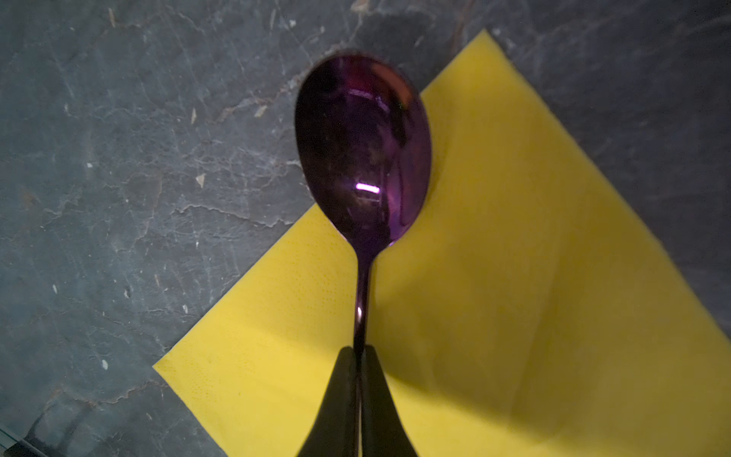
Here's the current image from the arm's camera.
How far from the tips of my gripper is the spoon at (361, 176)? roughly 6.5 centimeters
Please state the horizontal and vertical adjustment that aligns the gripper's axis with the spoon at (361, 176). right by 0.2 centimeters / up by 6.4 centimeters
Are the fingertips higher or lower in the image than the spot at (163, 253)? lower
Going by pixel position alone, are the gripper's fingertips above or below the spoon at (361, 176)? below
